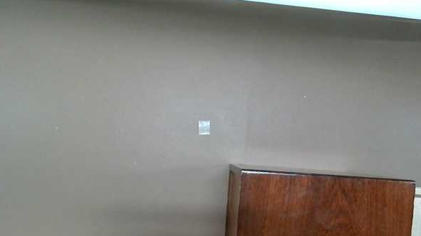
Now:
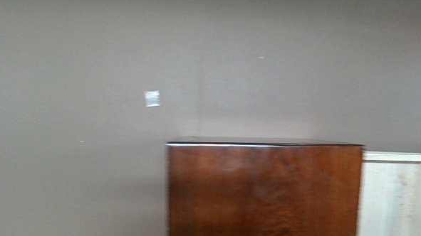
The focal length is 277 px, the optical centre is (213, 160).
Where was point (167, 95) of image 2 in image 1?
[217, 125]
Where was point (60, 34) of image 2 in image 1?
[126, 66]
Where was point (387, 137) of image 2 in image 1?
[417, 174]
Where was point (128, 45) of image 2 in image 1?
[186, 79]
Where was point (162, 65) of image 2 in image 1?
[215, 98]
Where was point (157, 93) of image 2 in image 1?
[208, 123]
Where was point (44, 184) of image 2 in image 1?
[96, 201]
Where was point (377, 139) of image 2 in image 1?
[409, 175]
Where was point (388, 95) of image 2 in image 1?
[418, 135]
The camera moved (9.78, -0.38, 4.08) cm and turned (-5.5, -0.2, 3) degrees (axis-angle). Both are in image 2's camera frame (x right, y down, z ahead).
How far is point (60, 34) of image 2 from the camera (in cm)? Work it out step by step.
Match in image 1: (126, 66)
Lens distortion: small
Without the rotation = (126, 66) rotated by (5.5, 0.2, -3) degrees = (118, 40)
Parallax in x = 118 - 60 = 58 px
Pixels from centre = 118 - 213 = -95 px
Depth = (focal length · move right - pixels from centre · move ahead) / parallax = (277 · 9.78 - (-95) · 4.08) / 58 = (2709.06 - (-387.6)) / 58 = 3096.66 / 58 = 53.4 cm
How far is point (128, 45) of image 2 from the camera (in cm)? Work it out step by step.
Match in image 1: (186, 79)
Lens distortion: small
Without the rotation = (186, 79) rotated by (5.5, 0.2, -3) degrees = (181, 51)
Parallax in x = 181 - 128 = 53 px
Pixels from centre = 181 - 213 = -32 px
Depth = (focal length · move right - pixels from centre · move ahead) / parallax = (277 · 9.78 - (-32) · 4.08) / 53 = (2709.06 - (-130.56)) / 53 = 2839.62 / 53 = 53.6 cm
